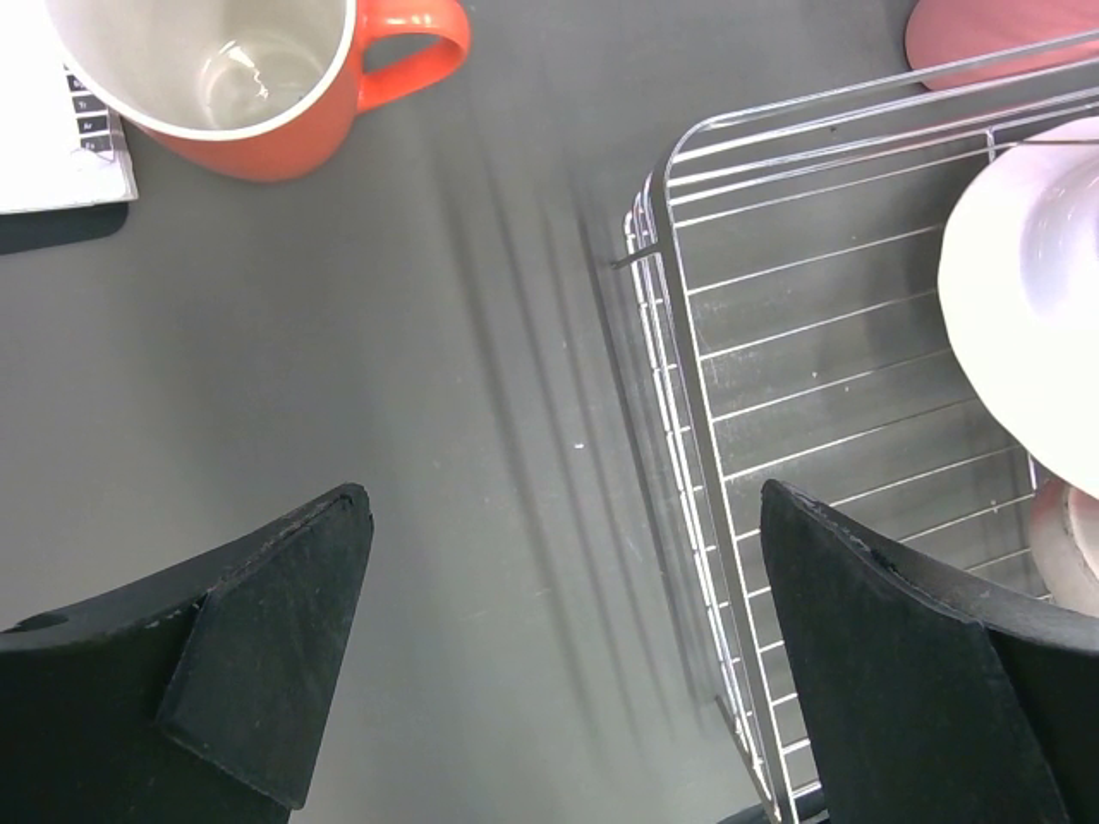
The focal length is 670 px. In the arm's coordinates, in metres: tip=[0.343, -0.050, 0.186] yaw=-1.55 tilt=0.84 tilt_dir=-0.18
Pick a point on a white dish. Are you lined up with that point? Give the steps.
White dish: at (1020, 244)
Going straight down, the gripper lands at: (489, 434)
Error right in the picture ≈ 0.225 m
Error up in the picture ≈ 0.083 m
Picture right, in the arm's axes = (cos(yaw), sin(yaw)) = (cos(-1.55), sin(-1.55)) = (0.021, -1.000)
Picture up, in the arm's axes = (-sin(yaw), cos(yaw)) = (1.000, 0.021)
Move = error right * picture right + error up * picture up = 0.225 * (0.021, -1.000) + 0.083 * (1.000, 0.021) = (0.088, -0.223) m
New position = tip + move = (0.343, -0.050) + (0.088, -0.223) = (0.431, -0.273) m
Distance to move = sqrt(0.088^2 + (-0.223)^2) = 0.240 m
Lined up (within 0.02 m)? 0.240 >= 0.02, so no
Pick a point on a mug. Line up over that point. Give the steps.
Mug: at (249, 86)
Going straight down, the gripper lands at: (489, 434)
Error right in the picture ≈ -0.099 m
Error up in the picture ≈ 0.147 m
Picture right, in the arm's axes = (cos(yaw), sin(yaw)) = (cos(-1.55), sin(-1.55)) = (0.021, -1.000)
Picture up, in the arm's axes = (-sin(yaw), cos(yaw)) = (1.000, 0.021)
Move = error right * picture right + error up * picture up = -0.099 * (0.021, -1.000) + 0.147 * (1.000, 0.021) = (0.145, 0.102) m
New position = tip + move = (0.343, -0.050) + (0.145, 0.102) = (0.488, 0.052) m
Distance to move = sqrt(0.145^2 + 0.102^2) = 0.177 m
Lined up before the move (within 0.02 m)? 0.177 >= 0.02, so no
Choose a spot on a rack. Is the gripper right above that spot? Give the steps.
Rack: at (783, 352)
Going straight down, the gripper lands at: (489, 434)
Error right in the picture ≈ 0.150 m
Error up in the picture ≈ 0.039 m
Picture right, in the arm's axes = (cos(yaw), sin(yaw)) = (cos(-1.55), sin(-1.55)) = (0.021, -1.000)
Picture up, in the arm's axes = (-sin(yaw), cos(yaw)) = (1.000, 0.021)
Move = error right * picture right + error up * picture up = 0.150 * (0.021, -1.000) + 0.039 * (1.000, 0.021) = (0.042, -0.149) m
New position = tip + move = (0.343, -0.050) + (0.042, -0.149) = (0.385, -0.199) m
Distance to move = sqrt(0.042^2 + (-0.149)^2) = 0.155 m
Lined up (within 0.02 m)? 0.155 >= 0.02, so no
